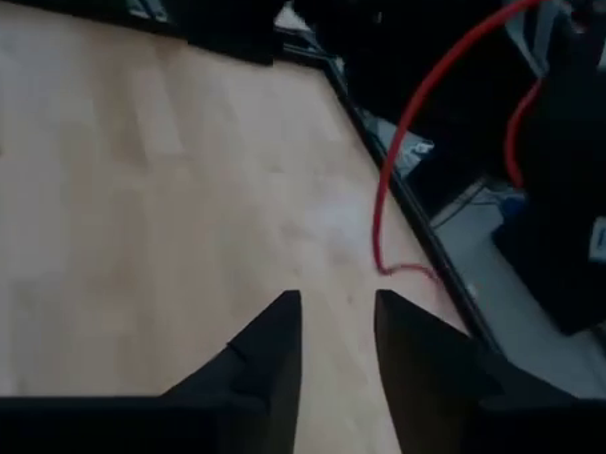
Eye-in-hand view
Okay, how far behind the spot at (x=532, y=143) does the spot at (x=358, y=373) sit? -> 31.9 centimetres.
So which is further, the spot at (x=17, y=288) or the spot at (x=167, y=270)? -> The spot at (x=167, y=270).
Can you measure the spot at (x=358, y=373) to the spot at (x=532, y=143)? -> 36.0 centimetres.
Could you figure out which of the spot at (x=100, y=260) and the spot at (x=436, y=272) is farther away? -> The spot at (x=436, y=272).
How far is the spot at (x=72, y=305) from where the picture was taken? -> 33.9 centimetres.
